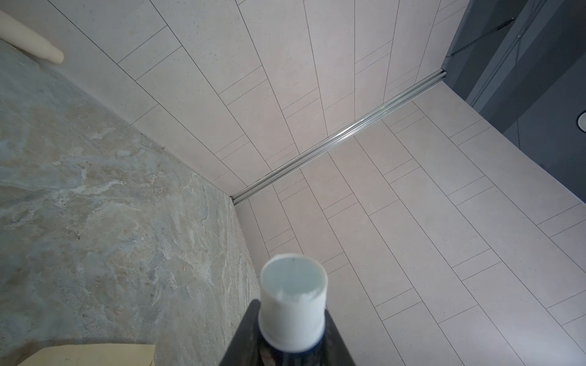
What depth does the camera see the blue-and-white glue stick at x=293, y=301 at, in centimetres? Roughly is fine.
approx. 6 cm
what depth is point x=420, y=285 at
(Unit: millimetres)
approx. 613 mm
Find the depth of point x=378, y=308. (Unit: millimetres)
approx. 626 mm
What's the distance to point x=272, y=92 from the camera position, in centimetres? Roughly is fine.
approx. 59 cm
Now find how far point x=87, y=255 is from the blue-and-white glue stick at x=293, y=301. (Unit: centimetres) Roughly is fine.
approx. 32 cm
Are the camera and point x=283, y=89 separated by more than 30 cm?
yes
